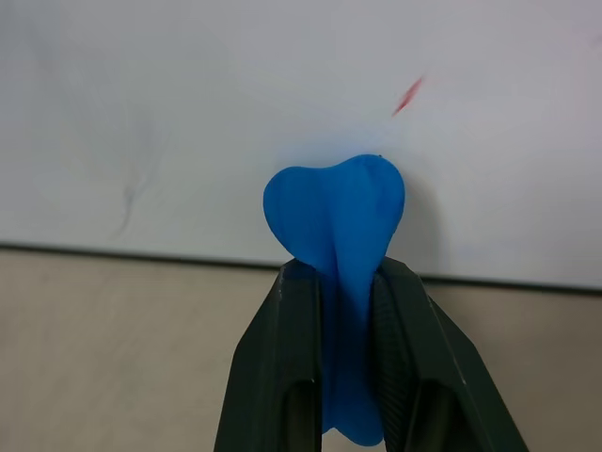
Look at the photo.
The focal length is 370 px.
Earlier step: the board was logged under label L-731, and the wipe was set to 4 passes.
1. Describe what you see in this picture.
A dark gripper holds a blue, bone-shaped object in front of a white surface. The white surface has a short red mark and some faint grey smudges, and a dark line runs along its edge. Below that line is a plain beige area.
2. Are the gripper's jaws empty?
No, they're holding something.
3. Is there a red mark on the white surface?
Yes, there is one.
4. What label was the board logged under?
L-731
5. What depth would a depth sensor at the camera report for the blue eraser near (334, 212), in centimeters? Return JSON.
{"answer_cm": 9.0}
